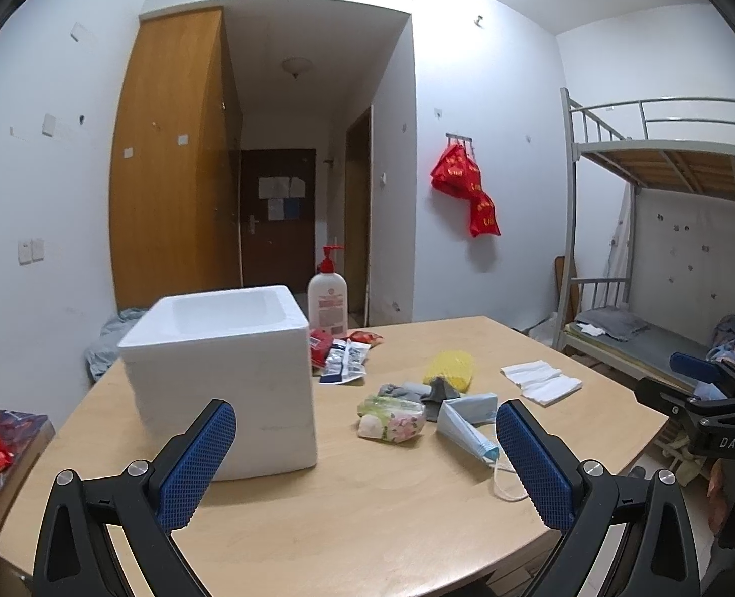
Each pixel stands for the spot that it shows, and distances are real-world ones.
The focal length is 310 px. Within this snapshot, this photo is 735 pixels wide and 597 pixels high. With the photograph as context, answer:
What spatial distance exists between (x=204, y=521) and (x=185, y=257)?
1645 millimetres

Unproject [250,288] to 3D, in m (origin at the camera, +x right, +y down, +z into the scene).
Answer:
(-0.155, -0.013, 0.389)

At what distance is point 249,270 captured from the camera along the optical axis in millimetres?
4031

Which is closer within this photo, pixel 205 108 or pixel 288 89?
pixel 205 108

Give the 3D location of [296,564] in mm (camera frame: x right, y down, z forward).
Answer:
(-55, 208, 171)

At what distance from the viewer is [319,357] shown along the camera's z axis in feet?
1.639

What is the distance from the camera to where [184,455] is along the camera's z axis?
68 millimetres

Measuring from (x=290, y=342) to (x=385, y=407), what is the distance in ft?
0.518

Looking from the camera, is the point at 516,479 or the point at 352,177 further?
the point at 352,177

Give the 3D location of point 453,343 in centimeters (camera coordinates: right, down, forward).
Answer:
(18.6, 9.5, 64.4)

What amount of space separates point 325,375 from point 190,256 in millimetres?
1443

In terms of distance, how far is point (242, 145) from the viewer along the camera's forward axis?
3.605 m

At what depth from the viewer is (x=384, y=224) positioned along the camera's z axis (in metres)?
2.259

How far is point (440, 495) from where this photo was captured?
0.249m

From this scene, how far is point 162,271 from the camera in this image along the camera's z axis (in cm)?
148.9

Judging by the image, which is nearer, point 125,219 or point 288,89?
point 125,219

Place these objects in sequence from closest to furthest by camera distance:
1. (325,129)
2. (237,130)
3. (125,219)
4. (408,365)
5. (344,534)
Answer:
(344,534) → (408,365) → (125,219) → (237,130) → (325,129)

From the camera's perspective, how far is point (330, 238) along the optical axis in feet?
13.191

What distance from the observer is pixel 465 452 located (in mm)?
312

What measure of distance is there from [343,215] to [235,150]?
1.532 metres

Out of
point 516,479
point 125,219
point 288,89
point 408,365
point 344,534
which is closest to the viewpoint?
point 344,534

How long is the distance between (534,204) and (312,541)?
245.8cm

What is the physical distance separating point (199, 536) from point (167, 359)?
16.1 centimetres
